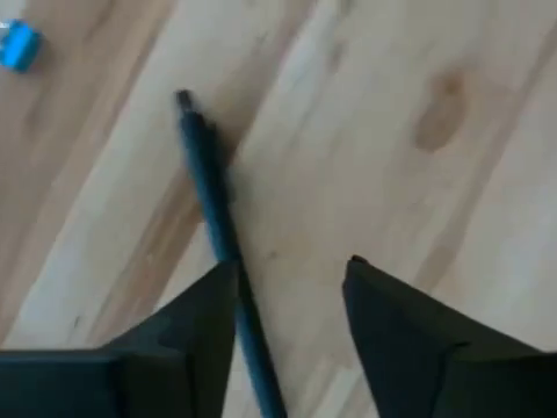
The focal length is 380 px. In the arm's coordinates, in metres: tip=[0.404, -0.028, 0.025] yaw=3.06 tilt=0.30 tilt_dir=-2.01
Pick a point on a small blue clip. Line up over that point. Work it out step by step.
Small blue clip: at (14, 43)
Going straight down, the gripper lands at: (280, 256)
Error right in the image ≈ -0.089 m
Error up in the image ≈ 0.074 m
Image right, in the arm's axes = (cos(yaw), sin(yaw)) = (cos(3.06), sin(3.06)) = (-0.997, 0.082)
Image up, in the arm's axes = (-sin(yaw), cos(yaw)) = (-0.082, -0.997)
Move = error right * image right + error up * image up = -0.089 * (-0.997, 0.082) + 0.074 * (-0.082, -0.997) = (0.083, -0.081) m
Goal = tip + move = (0.404, -0.028) + (0.083, -0.081) = (0.487, -0.109) m
Distance to move = sqrt(0.083^2 + (-0.081)^2) = 0.116 m
Lined up to begin with (within 0.02 m)? 0.116 >= 0.02, so no
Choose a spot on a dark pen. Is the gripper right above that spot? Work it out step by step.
Dark pen: at (219, 226)
Going straight down, the gripper lands at: (280, 256)
Error right in the image ≈ -0.023 m
Error up in the image ≈ 0.012 m
Image right, in the arm's axes = (cos(yaw), sin(yaw)) = (cos(3.06), sin(3.06)) = (-0.997, 0.082)
Image up, in the arm's axes = (-sin(yaw), cos(yaw)) = (-0.082, -0.997)
Move = error right * image right + error up * image up = -0.023 * (-0.997, 0.082) + 0.012 * (-0.082, -0.997) = (0.022, -0.014) m
Goal = tip + move = (0.404, -0.028) + (0.022, -0.014) = (0.426, -0.042) m
Distance to move = sqrt(0.022^2 + (-0.014)^2) = 0.026 m
Lined up (within 0.02 m)? 0.026 >= 0.02, so no
